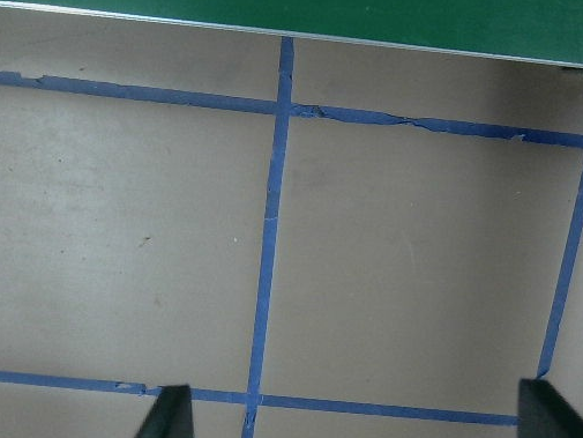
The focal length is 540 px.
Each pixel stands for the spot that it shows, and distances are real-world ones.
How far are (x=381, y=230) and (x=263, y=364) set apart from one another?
0.148m

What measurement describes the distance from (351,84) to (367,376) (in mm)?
238

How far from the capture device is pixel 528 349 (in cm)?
44.2

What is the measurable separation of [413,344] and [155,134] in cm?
26.5

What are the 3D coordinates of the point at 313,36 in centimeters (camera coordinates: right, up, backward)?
(1.3, 10.8, -31.4)

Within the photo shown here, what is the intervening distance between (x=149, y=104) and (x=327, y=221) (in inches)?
6.27

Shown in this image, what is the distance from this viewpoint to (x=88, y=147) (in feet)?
1.332

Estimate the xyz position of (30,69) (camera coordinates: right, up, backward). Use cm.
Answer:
(-18.9, 10.8, -39.2)

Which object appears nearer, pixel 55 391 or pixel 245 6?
pixel 245 6

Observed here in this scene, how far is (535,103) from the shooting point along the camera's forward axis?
39.2cm

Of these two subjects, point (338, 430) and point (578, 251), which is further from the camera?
point (338, 430)

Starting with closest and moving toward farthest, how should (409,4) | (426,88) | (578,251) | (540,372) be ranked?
(409,4), (426,88), (578,251), (540,372)

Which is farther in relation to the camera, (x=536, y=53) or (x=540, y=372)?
(x=540, y=372)

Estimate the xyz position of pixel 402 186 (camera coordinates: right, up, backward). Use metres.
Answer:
(0.085, 0.025, -0.409)

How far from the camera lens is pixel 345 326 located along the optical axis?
440 millimetres

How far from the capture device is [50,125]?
402 mm

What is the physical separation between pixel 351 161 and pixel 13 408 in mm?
349

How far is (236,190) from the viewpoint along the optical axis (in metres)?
0.412

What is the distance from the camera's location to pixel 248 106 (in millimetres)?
396

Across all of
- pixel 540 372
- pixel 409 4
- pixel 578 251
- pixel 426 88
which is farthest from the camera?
pixel 540 372

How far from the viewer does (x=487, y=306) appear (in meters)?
0.434

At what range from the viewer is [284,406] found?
459 millimetres

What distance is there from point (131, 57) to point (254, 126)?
0.101m
